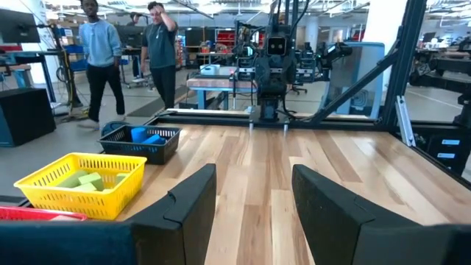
Lateral offset, tool tip to the yellow bin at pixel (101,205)? Give it in inches. Answer in a sentence.
It's 8.0 inches to the left.
Lateral offset, tool tip to the light green block at pixel (71,182)? Give it in inches. Answer in a sentence.
It's 11.5 inches to the left.
How far away along the pointing direction is the light green block at pixel (71,182) from the gripper fingertips? Give it in inches. Tell me briefly.
Around 9.8 inches forward.
Teleop question: on the wrist feed, do I drive up or down to aim at the light green block at pixel (71,182)? Answer in a sentence.
That's a move down.
